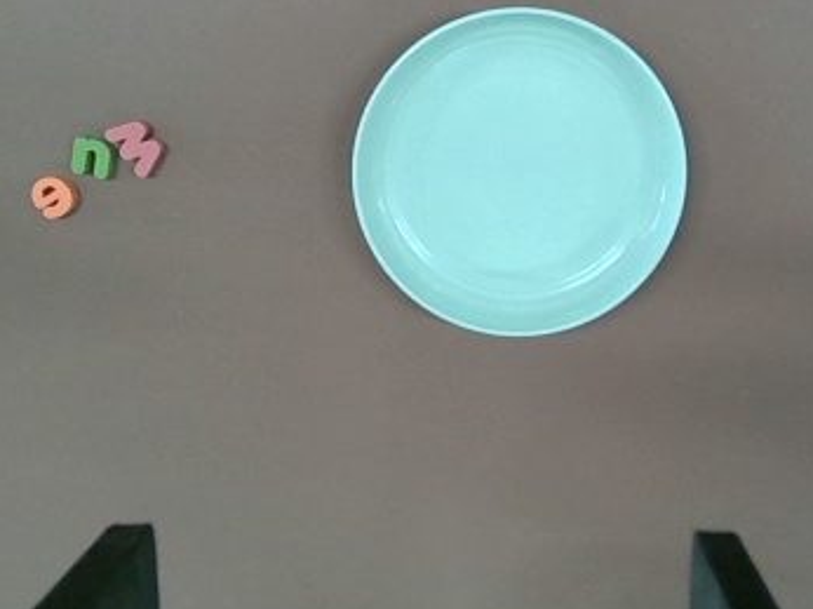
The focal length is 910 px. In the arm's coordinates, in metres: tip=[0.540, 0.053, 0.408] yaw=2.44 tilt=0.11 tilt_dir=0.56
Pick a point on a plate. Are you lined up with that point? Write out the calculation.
Plate: at (520, 139)
Spot straight below the gripper: (489, 174)
Gap right in the image ≈ 0.020 m
Gap up in the image ≈ 0.022 m
Image right, in the arm's axes = (cos(yaw), sin(yaw)) = (cos(2.44), sin(2.44)) = (-0.764, 0.645)
Image up, in the arm's axes = (-sin(yaw), cos(yaw)) = (-0.645, -0.764)
Move = gap right · image right + gap up · image up = 0.020 · (-0.764, 0.645) + 0.022 · (-0.645, -0.764) = (-0.029, -0.004) m
Target = tip + move = (0.540, 0.053) + (-0.029, -0.004) = (0.511, 0.049) m
Distance to move = √((-0.029)² + (-0.004)²) = 0.029 m
Lined up (within 0.02 m)? 0.029 ≥ 0.02, so no
